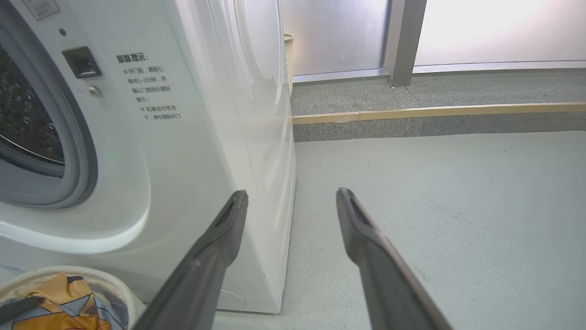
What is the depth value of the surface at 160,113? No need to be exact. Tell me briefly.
171 millimetres from the camera.
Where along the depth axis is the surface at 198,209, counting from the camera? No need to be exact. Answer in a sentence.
It's 239 millimetres away.
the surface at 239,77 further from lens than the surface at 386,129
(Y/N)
N
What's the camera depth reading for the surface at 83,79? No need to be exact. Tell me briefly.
178 millimetres, roughly.
